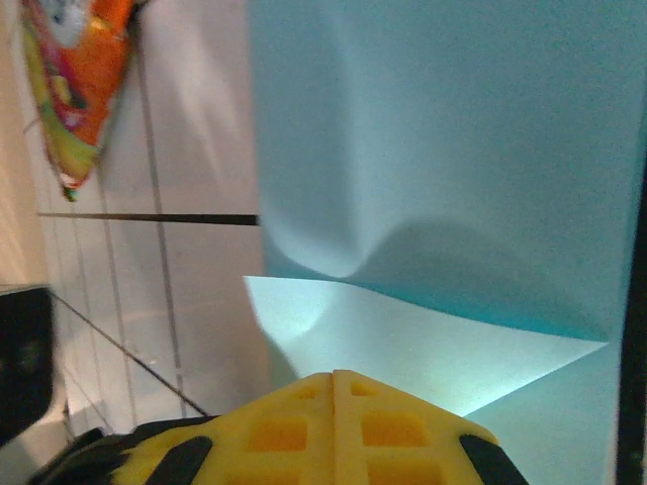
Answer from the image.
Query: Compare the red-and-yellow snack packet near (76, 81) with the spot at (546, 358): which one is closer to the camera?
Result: spot at (546, 358)
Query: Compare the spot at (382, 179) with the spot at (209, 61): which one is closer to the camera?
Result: spot at (382, 179)
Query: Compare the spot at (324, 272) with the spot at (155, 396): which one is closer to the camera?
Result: spot at (324, 272)
